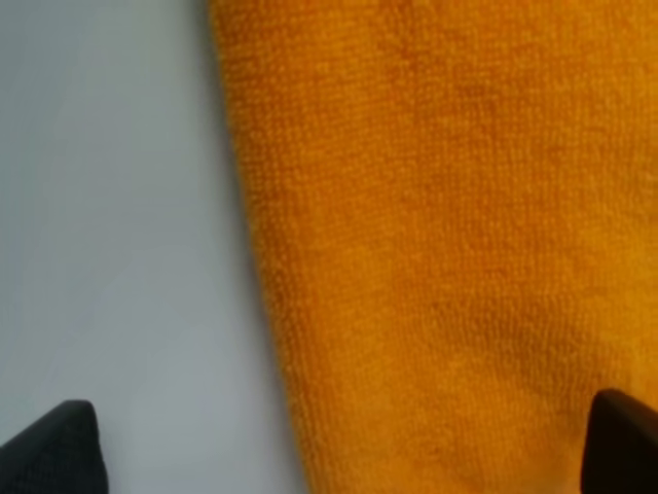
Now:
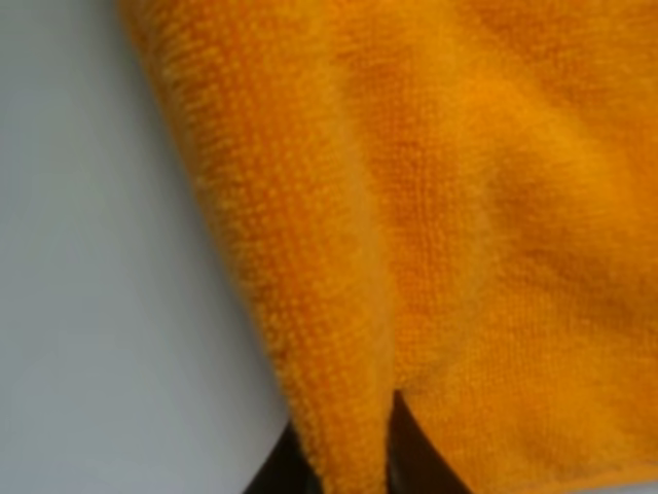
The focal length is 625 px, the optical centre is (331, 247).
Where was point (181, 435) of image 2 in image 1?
[206, 353]
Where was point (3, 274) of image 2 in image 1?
[50, 162]
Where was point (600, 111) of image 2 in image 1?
out of view
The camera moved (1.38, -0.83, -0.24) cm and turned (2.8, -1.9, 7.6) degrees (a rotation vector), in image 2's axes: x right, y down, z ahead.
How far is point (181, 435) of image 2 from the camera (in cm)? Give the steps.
Match in image 1: (206, 353)
Lens distortion: small
Without the rotation = (206, 353) rotated by (-2.8, 1.9, -7.6) degrees = (243, 398)
Shift in x = 243 − 181 = 62 px
Pixels from centre = 243 − 331 = -88 px
Depth = (focal length × move right − pixels from centre × move ahead) / shift = (625 × 1.38 − (-88) × (-0.24)) / 62 = (862.5 − 21.12) / 62 = 841.38 / 62 = 13.6 cm
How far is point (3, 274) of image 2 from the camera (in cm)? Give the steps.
Match in image 1: (50, 162)
Lens distortion: small
Without the rotation = (50, 162) rotated by (-2.8, 1.9, -7.6) degrees = (69, 230)
Shift in x = 69 − 3 = 66 px
Pixels from centre = 69 − 331 = -262 px
Depth = (focal length × move right − pixels from centre × move ahead) / shift = (625 × 1.38 − (-262) × (-0.24)) / 66 = (862.5 − 62.88) / 66 = 799.62 / 66 = 12.1 cm
